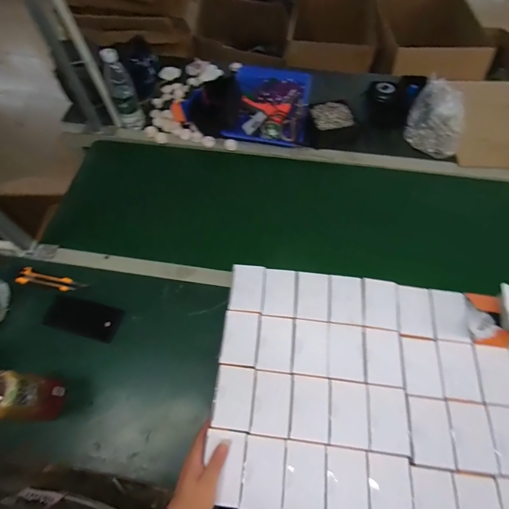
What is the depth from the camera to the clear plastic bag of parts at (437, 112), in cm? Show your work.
Edge pixels: (449, 82), (425, 154)
Actual span across the view ≈ 22.3 cm
Apparent span = √((449 - 425)² + (154 - 82)²) = 76 px
Focal length ≈ 310 px
Depth = focal length · actual span / apparent span = 310 · 22.3 / 76 = 91.0 cm
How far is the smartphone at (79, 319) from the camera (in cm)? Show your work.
Edge pixels: (48, 308), (118, 327)
Actual span across the view ≈ 16.5 cm
Apparent span = √((118 - 48)² + (327 - 308)²) = 73 px
Depth = focal length · actual span / apparent span = 310 · 16.5 / 73 = 70.1 cm
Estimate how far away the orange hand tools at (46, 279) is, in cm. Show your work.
Edge pixels: (18, 274), (86, 286)
Actual span across the view ≈ 16.2 cm
Apparent span = √((86 - 18)² + (286 - 274)²) = 69 px
Depth = focal length · actual span / apparent span = 310 · 16.2 / 69 = 72.8 cm
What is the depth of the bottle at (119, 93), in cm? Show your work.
Edge pixels: (105, 48), (138, 129)
Actual span across the view ≈ 25.3 cm
Apparent span = √((138 - 105)² + (129 - 48)²) = 87 px
Depth = focal length · actual span / apparent span = 310 · 25.3 / 87 = 90.1 cm
